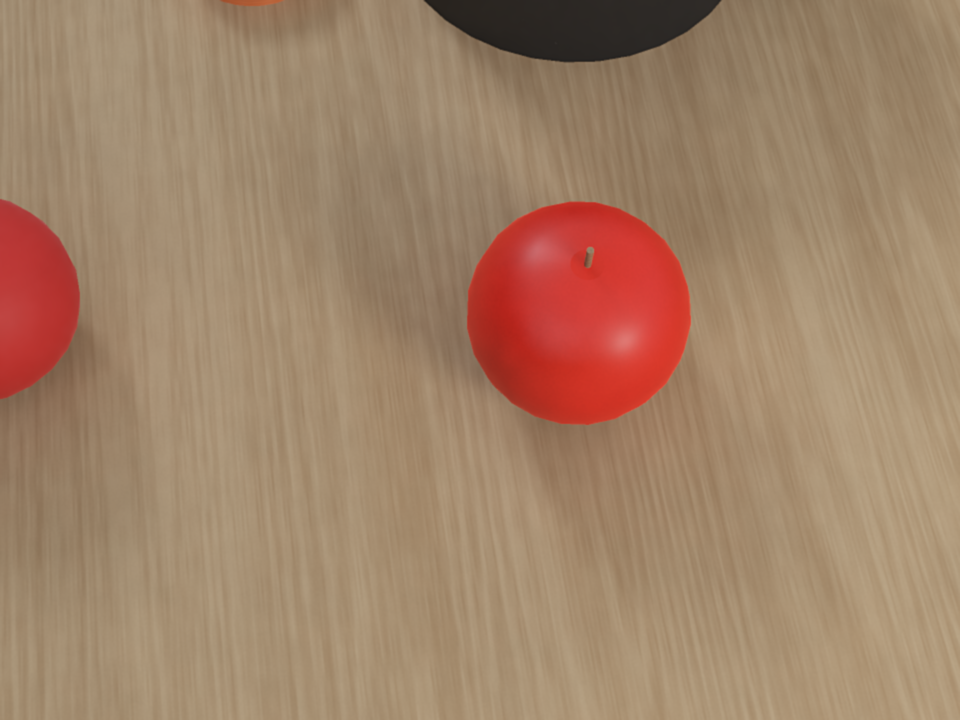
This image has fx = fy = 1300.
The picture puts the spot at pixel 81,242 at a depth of 0.524 m.
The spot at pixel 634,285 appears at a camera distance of 0.439 m.
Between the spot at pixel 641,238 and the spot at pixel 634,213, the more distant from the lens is the spot at pixel 634,213.
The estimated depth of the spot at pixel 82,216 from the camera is 0.529 m.
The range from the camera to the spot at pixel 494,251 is 0.458 m.
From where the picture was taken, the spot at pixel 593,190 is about 0.538 m away.
